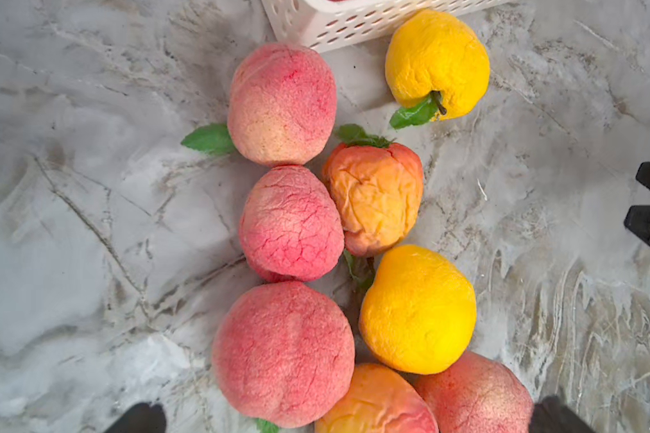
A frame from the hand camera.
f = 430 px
**How far are the gripper fingertips from the speckled pink peach located at column 292, row 240?
[A] 202 millimetres
[B] 309 millimetres
[C] 131 millimetres
[D] 474 millimetres**
C

